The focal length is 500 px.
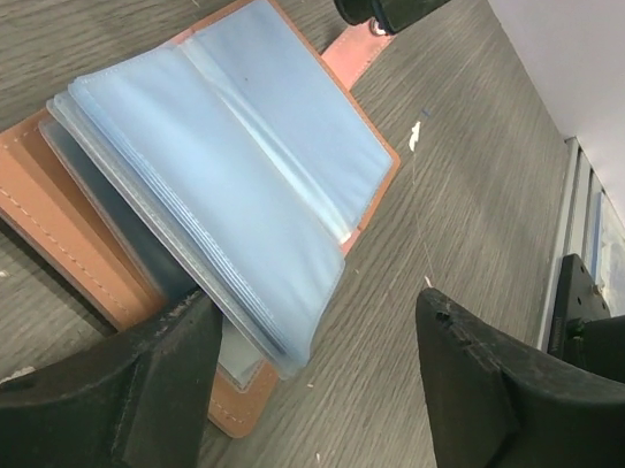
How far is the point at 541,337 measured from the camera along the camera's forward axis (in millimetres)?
323

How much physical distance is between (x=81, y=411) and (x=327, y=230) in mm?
126

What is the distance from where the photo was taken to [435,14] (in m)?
0.373

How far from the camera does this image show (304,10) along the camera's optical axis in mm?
247

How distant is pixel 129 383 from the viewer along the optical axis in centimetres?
8.1

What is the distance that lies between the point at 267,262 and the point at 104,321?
4.6cm

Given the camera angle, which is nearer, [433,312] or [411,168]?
[433,312]

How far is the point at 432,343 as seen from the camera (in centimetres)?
12.3

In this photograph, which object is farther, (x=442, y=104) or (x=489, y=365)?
(x=442, y=104)

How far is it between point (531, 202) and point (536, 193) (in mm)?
24

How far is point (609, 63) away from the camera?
495 millimetres

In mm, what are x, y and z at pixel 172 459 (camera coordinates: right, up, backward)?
(-29, -47, -103)

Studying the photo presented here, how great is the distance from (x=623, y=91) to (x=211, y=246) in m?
0.532

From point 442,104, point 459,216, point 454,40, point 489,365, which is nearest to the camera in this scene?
point 489,365

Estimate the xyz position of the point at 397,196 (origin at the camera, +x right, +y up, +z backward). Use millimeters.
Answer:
(44, 19, -254)

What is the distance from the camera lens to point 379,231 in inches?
9.17

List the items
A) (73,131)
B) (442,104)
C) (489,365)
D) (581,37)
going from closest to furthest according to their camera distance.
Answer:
(489,365)
(73,131)
(442,104)
(581,37)

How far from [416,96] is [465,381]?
0.793ft

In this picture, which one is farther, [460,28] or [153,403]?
[460,28]

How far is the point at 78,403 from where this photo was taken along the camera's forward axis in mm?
65

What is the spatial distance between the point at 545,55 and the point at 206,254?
0.512 metres

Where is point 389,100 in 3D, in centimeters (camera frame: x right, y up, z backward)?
(4.4, 7.5, -28.0)

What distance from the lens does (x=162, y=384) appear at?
0.097 meters
